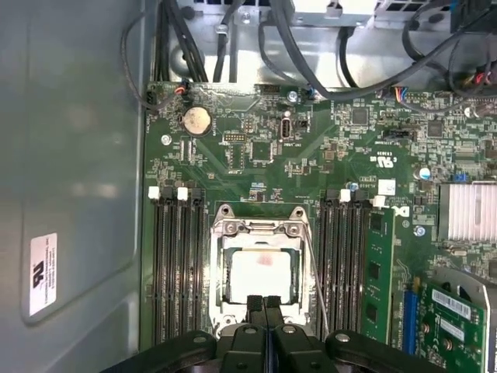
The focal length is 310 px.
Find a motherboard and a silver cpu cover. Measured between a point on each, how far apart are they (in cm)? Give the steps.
Motherboard: pixel (287, 193), depth ≈ 23.3 cm
Silver cpu cover: pixel (259, 256), depth ≈ 22.5 cm
Gap across the image ≈ 5.0 cm
Depth gap = 23.3 - 22.5 = 0.8 cm
Straight-line distance = √(gap across the image² + depth gap²) = √(5.0² + 0.8²) = 5.1 cm
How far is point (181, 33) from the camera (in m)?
0.239
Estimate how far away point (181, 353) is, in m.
0.098
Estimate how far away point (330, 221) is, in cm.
23.1
